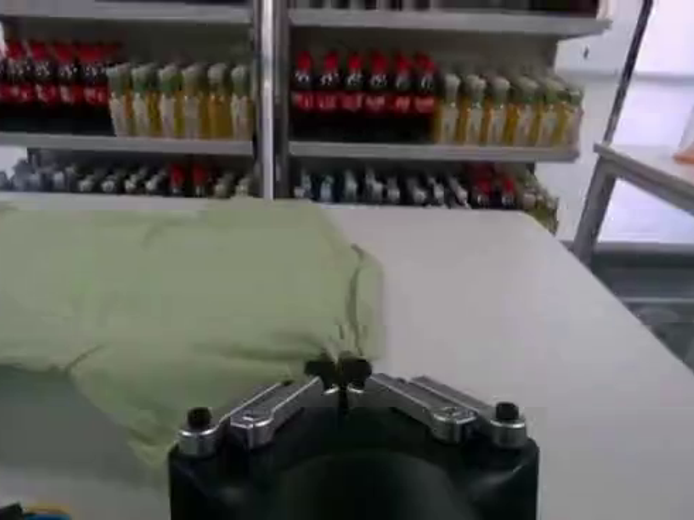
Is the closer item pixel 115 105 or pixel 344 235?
pixel 344 235

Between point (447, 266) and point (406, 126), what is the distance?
37.55 inches

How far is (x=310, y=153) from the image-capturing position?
141.7 centimetres

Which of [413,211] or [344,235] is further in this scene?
[413,211]

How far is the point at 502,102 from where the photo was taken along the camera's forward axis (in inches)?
55.38

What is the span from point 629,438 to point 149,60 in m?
1.71

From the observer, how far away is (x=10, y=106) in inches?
53.38

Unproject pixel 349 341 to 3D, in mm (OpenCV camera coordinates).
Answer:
(2, 73, 419)

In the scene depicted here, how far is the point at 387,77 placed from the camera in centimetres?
138.9

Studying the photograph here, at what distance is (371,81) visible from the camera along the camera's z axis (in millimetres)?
1383

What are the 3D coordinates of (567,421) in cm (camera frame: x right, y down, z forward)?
(17.0, 12.5, 36.5)

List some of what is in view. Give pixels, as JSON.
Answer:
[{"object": "shirt", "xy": [139, 298]}]

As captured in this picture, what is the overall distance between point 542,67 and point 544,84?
1.014 ft

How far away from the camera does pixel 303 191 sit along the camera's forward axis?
1.50m

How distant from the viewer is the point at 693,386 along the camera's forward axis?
41.3 centimetres

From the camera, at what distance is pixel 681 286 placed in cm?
225.4

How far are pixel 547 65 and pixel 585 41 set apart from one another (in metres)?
0.19

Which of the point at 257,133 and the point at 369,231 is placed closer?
the point at 369,231
